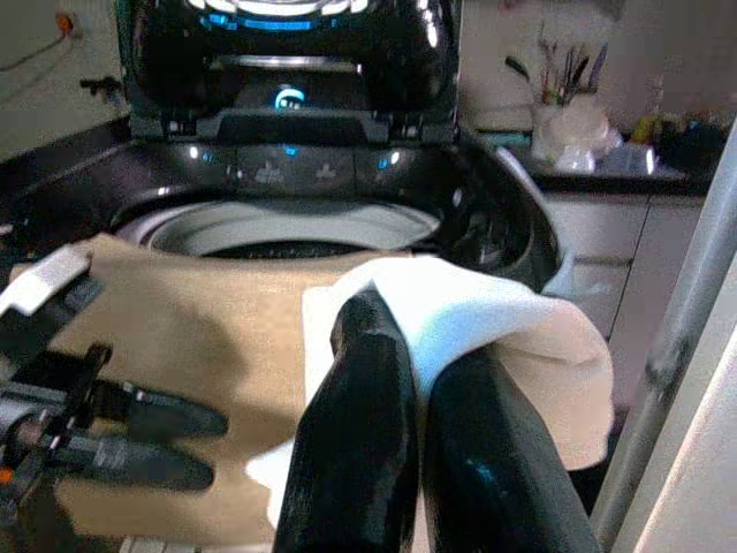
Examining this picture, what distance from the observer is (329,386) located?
0.209 ft

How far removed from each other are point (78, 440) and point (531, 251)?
0.343m

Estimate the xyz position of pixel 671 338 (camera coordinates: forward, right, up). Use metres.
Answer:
(0.353, 0.238, -0.050)

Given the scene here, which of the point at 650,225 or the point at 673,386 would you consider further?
the point at 650,225

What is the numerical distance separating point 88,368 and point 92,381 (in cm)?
1.1

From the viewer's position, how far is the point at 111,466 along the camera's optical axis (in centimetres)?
23.3

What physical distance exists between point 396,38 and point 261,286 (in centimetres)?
47.6

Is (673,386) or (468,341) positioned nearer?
(468,341)

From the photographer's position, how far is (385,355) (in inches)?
2.59

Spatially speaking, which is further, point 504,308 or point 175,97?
point 175,97

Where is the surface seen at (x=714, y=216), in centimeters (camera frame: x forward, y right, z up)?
(31.7, 24.4, 4.0)

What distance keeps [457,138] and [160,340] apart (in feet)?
1.667

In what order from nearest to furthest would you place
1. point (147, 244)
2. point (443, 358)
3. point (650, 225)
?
point (443, 358)
point (147, 244)
point (650, 225)

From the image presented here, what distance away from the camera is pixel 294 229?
856 mm

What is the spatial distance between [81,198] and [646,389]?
668 mm

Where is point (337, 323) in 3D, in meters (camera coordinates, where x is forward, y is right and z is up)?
(0.086, -0.005, -0.009)

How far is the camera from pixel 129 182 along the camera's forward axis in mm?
697

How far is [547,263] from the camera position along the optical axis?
1.290 ft

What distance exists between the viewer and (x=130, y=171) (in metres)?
0.703

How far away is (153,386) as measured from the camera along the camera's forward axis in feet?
1.315

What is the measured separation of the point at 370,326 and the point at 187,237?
29.59 inches

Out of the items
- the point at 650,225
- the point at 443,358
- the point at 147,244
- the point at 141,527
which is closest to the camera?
the point at 443,358

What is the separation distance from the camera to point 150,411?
0.945 feet
